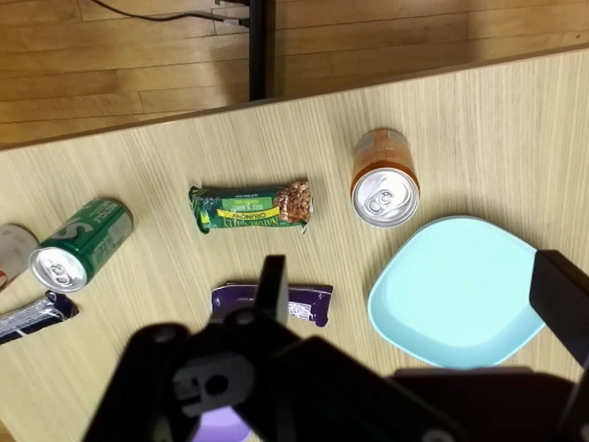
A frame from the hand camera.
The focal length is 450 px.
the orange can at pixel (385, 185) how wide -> around 2.0 inches
